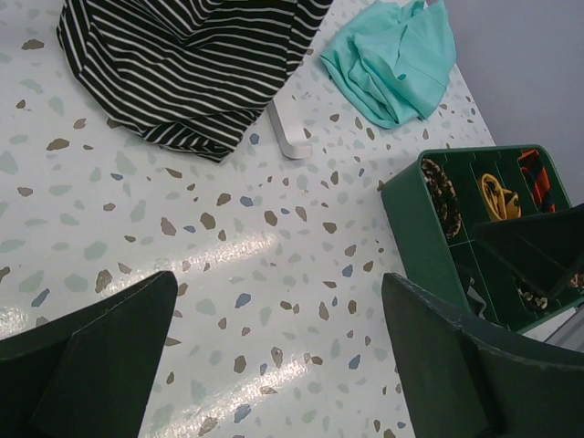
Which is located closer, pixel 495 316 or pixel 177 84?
pixel 177 84

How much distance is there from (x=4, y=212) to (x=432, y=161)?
1.445ft

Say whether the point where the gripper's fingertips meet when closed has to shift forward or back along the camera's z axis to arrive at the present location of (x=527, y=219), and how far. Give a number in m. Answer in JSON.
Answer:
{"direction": "forward", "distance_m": 0.118}

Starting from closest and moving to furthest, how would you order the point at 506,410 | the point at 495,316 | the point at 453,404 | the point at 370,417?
the point at 506,410 < the point at 453,404 < the point at 370,417 < the point at 495,316

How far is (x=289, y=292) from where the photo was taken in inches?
15.06

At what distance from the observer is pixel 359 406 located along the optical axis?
14.93 inches

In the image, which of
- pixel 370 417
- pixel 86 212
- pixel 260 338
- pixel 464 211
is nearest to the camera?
pixel 86 212

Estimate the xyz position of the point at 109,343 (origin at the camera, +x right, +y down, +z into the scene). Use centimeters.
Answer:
(-5.0, 3.2, 9.4)

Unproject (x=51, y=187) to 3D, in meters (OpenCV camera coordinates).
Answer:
(-0.217, -0.030, 0.311)

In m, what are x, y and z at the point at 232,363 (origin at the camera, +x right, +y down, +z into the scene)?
(-0.062, 0.134, 0.335)

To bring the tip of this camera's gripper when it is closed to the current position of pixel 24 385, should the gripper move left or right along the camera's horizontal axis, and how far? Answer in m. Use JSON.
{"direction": "left", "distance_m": 0.042}

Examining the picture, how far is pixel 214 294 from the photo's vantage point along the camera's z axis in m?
0.347

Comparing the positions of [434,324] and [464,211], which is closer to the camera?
[434,324]

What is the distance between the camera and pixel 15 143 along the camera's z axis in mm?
308

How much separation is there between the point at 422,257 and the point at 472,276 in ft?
0.205

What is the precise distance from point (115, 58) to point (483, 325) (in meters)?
0.368

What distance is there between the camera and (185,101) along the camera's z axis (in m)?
0.326

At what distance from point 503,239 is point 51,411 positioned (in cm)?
30.0

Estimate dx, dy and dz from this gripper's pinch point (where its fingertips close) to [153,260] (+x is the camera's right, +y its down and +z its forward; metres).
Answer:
(-0.126, 0.012, 0.183)

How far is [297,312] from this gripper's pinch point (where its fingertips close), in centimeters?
24.2

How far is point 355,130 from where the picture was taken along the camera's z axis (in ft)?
1.638

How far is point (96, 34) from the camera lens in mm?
325

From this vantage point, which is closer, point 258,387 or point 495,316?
point 258,387

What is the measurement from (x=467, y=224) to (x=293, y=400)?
0.332 m

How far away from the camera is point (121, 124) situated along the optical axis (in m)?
0.339

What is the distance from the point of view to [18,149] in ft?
1.011

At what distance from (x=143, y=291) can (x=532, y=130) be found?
73.8 cm
